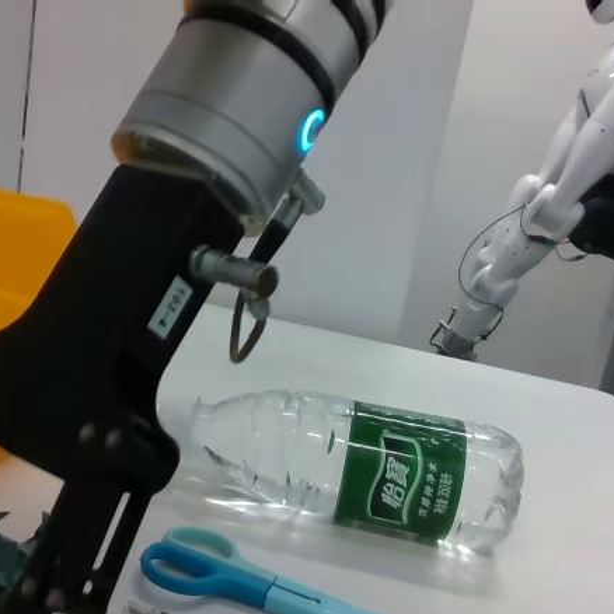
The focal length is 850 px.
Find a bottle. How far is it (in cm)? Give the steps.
Position in the image: (431, 477)
Opposite edges: (328, 516), (350, 400)
Apparent span = sqrt((350 - 328)^2 + (516 - 400)^2) = 118 px
Actual span: about 5.8 cm
Depth = focal length * actual span / apparent span = 850 * 5.8 / 118 = 41.8 cm
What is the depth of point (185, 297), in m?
0.252
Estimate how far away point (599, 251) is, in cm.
191.8
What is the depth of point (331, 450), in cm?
41.3
